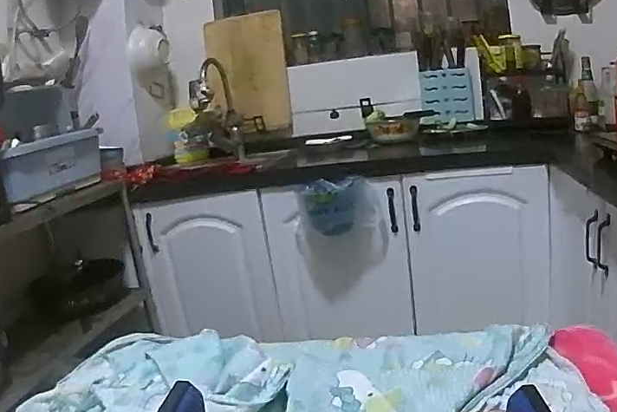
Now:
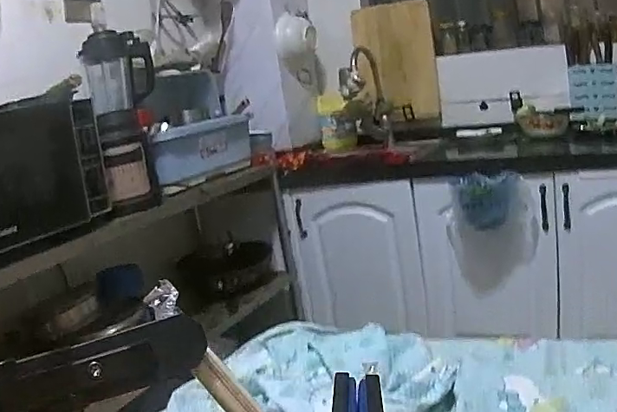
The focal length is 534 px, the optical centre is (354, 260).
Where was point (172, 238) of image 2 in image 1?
[26, 259]
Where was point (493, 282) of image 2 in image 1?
[343, 287]
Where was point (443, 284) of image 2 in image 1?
[295, 292]
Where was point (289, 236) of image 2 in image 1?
[140, 252]
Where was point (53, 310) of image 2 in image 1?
out of view
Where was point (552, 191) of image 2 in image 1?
[400, 193]
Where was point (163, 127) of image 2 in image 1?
[13, 143]
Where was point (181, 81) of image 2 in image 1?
[33, 97]
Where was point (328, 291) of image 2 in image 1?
[180, 306]
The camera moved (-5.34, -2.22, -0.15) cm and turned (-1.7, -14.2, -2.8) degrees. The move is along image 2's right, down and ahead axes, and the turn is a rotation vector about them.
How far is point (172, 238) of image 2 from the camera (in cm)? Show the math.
In image 1: (26, 259)
Lens distortion: too large to triangulate
Depth by eye ≈ 173.5 cm
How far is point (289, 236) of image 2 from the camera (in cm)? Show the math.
In image 1: (140, 252)
Lens distortion: too large to triangulate
Depth by eye ≈ 172.4 cm
